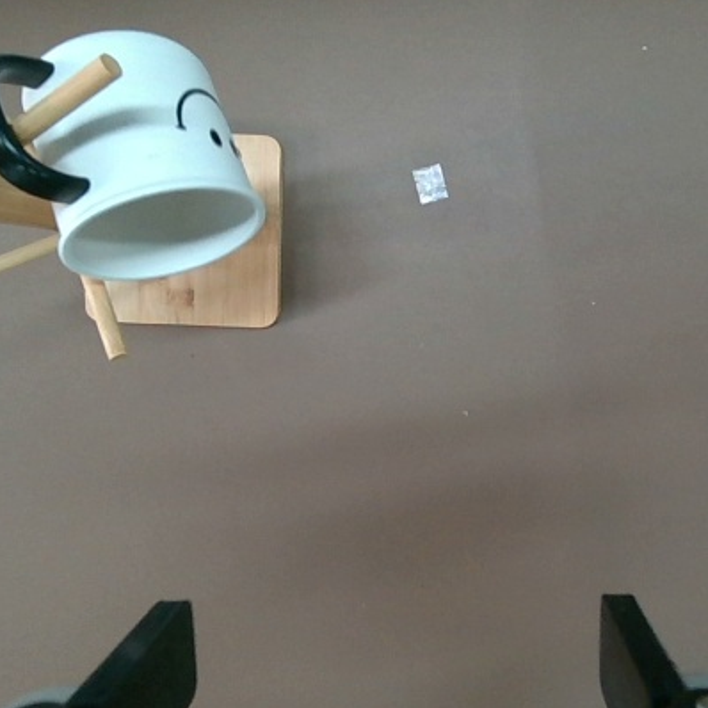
[request] need width of the cup
Roughly is fine. Say it as you would aloud.
[reply] four inches
[request] I'd like the distance from the camera to the cup. Roughly is fine. Say it as you would aloud.
[reply] eleven inches
